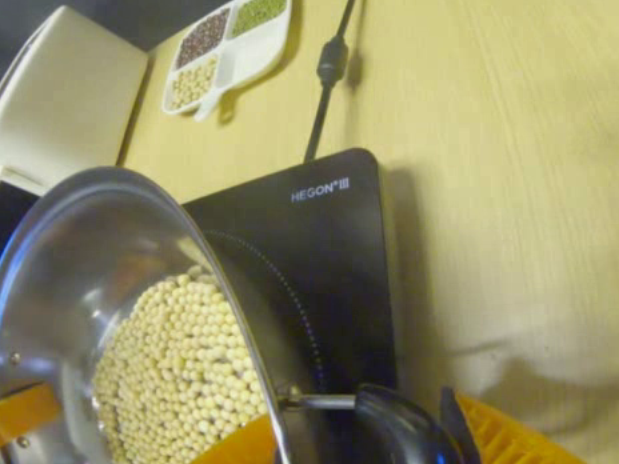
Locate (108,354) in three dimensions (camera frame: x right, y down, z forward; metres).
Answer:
(-0.150, 0.099, 0.278)

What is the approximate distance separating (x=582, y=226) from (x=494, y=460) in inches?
5.72

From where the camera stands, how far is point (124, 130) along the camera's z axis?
46.5 centimetres

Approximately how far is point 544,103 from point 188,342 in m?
0.264

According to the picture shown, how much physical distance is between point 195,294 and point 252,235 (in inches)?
2.19

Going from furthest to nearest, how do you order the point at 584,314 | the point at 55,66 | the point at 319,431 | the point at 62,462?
the point at 55,66 > the point at 62,462 > the point at 584,314 > the point at 319,431

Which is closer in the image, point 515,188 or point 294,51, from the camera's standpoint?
point 515,188

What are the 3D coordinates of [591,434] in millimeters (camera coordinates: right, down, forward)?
(127, 110, 147)

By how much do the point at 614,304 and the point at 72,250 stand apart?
0.310 m

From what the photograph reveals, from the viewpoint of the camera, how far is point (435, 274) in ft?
0.720

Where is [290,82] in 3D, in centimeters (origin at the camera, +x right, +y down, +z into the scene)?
(-1.9, -14.0, 33.4)

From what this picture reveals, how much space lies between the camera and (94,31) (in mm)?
427

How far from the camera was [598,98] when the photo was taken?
7.54 inches

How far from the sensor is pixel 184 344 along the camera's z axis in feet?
0.800

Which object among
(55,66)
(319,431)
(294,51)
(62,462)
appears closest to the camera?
(319,431)

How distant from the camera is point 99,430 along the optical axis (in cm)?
26.1

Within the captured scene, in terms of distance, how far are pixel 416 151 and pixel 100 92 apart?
0.389 m

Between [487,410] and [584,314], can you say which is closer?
[487,410]

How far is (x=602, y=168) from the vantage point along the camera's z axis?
182 mm

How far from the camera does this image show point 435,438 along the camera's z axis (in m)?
0.096

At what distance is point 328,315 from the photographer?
18.9 centimetres

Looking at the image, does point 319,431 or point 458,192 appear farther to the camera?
point 458,192

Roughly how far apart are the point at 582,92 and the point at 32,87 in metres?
0.488
